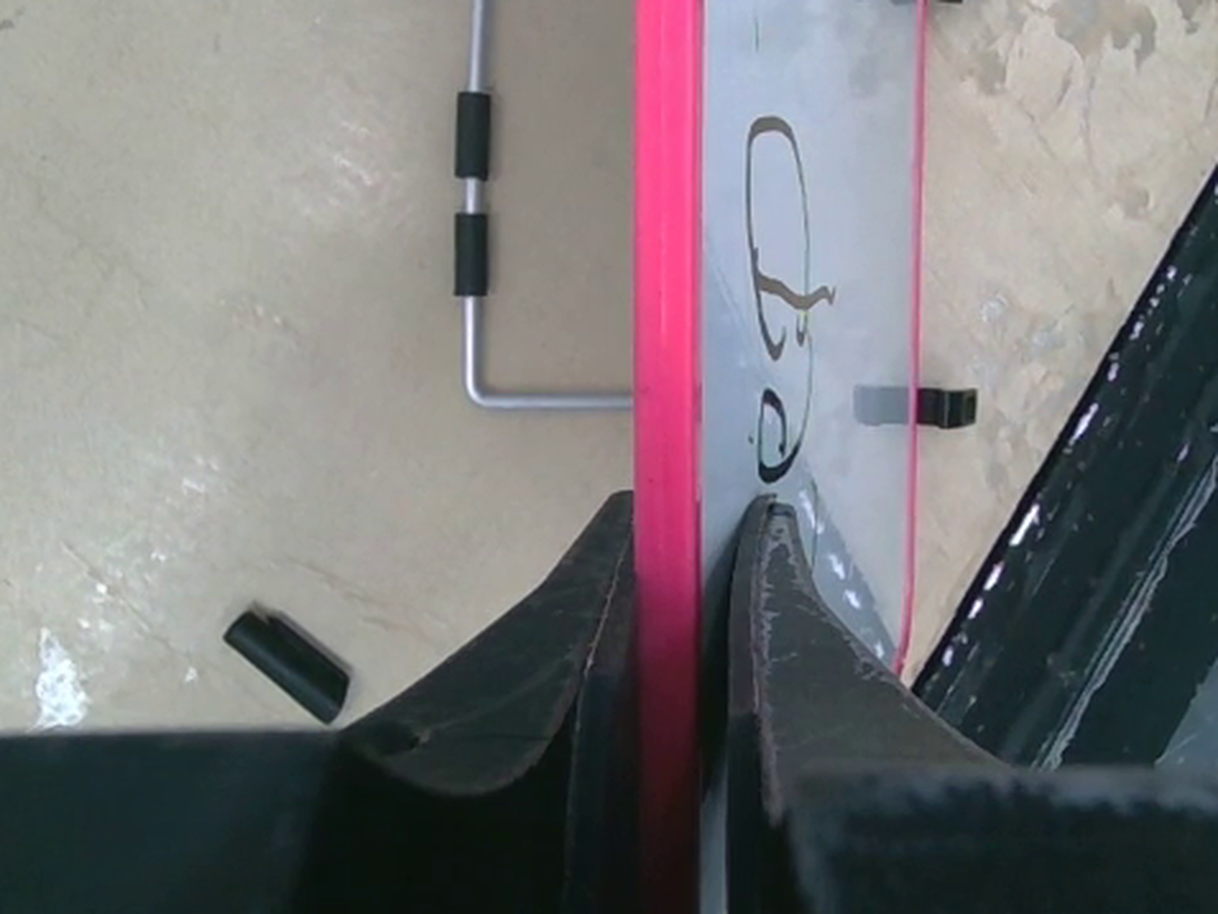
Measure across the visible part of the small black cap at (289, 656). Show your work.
Real size ≈ 4.1 cm
Edges: (240, 615), (344, 702)
Size in the image = √((344 - 240)² + (702 - 615)²) = 136 px
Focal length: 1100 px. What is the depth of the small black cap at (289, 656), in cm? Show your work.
Distance = focal length × real size / size in the image = 1100 × 4.1 / 136 = 33.2 cm
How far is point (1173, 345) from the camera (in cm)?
43.4
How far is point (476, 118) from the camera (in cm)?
33.7
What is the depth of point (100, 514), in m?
0.314
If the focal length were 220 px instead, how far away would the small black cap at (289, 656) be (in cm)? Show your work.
Distance = focal length × real size / size in the image = 220 × 4.1 / 136 = 6.6 cm
